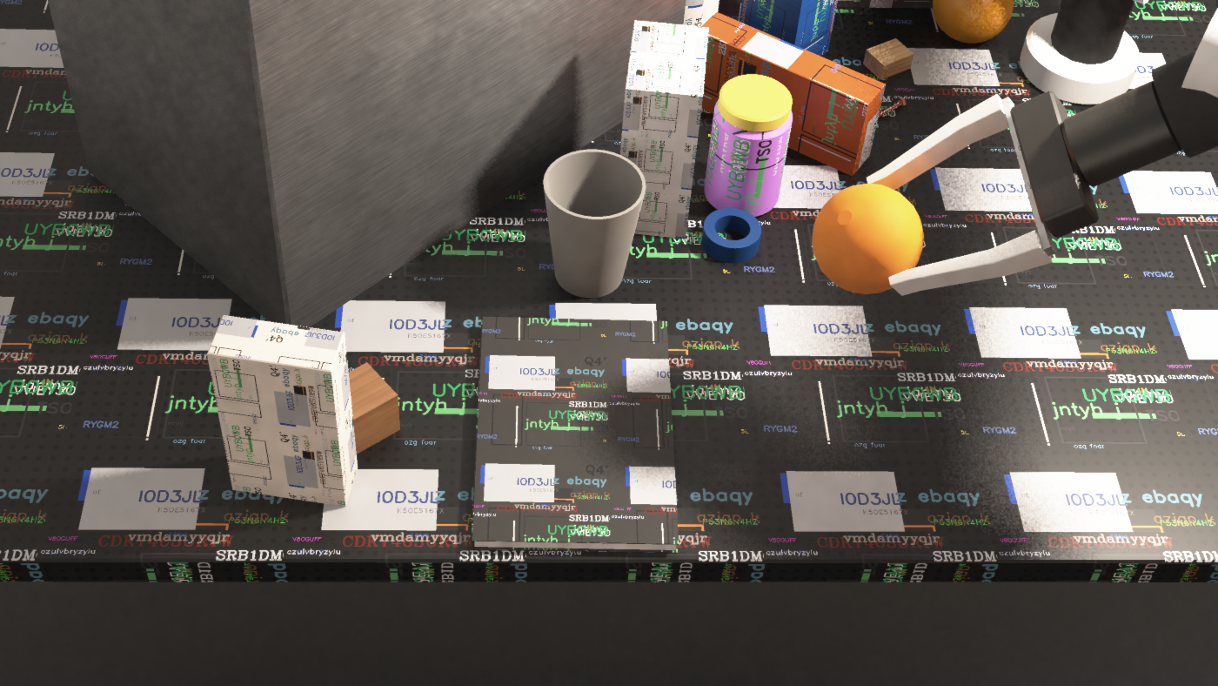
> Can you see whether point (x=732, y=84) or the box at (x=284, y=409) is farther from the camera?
point (x=732, y=84)
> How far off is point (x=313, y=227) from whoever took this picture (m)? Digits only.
1.34
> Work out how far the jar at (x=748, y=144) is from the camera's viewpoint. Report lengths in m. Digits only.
1.46
